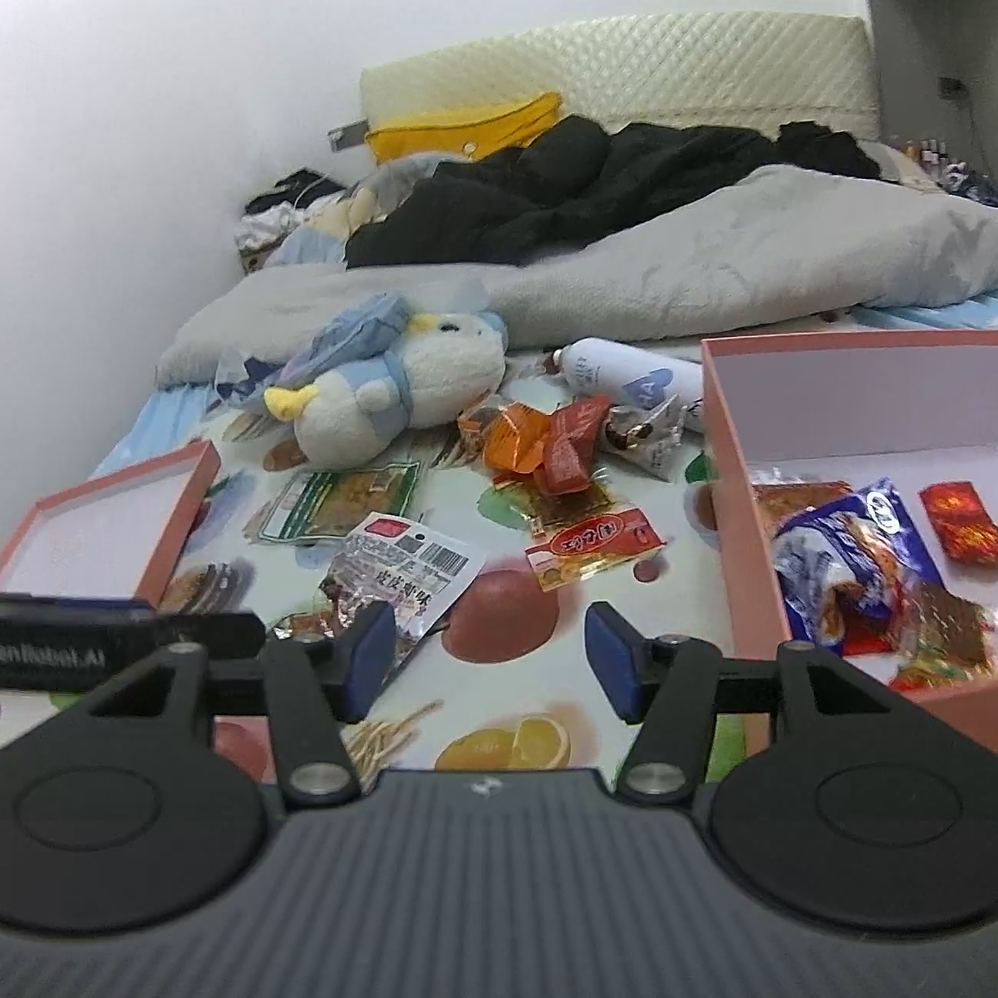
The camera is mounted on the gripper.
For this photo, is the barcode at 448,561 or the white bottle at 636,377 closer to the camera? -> barcode
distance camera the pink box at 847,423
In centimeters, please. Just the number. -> 40.4
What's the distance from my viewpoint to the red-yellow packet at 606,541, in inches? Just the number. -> 16.4
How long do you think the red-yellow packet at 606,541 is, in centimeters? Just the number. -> 9.5
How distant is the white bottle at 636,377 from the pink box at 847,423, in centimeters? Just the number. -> 19.5
